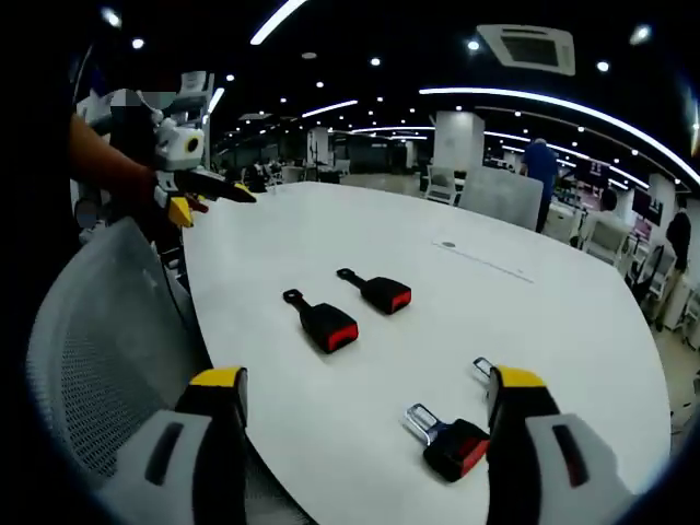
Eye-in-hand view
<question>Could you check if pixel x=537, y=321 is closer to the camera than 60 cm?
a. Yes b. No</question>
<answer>a</answer>
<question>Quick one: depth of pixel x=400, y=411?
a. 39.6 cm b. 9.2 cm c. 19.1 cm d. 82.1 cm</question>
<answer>c</answer>
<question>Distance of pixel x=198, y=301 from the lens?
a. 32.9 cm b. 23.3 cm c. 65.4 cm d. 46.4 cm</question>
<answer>a</answer>
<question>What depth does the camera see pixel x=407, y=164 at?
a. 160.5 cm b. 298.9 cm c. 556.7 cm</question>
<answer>c</answer>
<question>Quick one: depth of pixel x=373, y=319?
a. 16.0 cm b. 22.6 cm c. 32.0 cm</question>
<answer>c</answer>
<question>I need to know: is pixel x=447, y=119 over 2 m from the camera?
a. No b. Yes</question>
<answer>b</answer>
